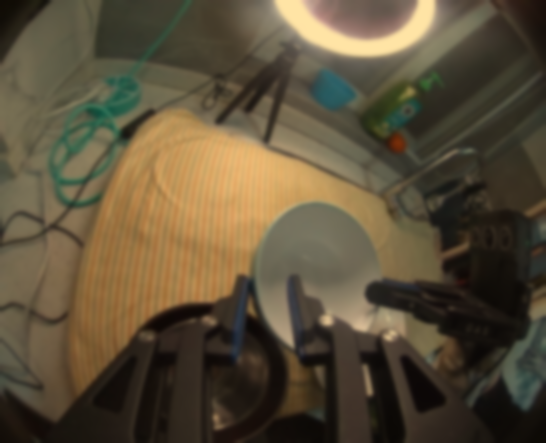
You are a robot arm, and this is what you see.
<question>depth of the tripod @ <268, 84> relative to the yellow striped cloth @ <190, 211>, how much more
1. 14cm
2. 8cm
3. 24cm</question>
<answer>2</answer>
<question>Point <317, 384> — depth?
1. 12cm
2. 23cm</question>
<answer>2</answer>
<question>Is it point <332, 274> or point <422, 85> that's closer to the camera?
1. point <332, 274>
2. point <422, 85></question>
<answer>1</answer>
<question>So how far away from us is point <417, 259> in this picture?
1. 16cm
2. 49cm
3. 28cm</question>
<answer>2</answer>
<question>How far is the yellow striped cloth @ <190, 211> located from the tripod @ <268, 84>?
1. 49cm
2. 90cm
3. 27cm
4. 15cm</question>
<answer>3</answer>
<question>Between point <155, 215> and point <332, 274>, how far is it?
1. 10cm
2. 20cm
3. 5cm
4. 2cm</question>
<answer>2</answer>
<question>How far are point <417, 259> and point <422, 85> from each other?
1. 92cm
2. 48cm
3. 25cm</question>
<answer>2</answer>
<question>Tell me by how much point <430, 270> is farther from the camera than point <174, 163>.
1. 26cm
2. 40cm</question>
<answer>1</answer>
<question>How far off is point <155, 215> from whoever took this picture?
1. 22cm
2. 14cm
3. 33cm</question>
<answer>1</answer>
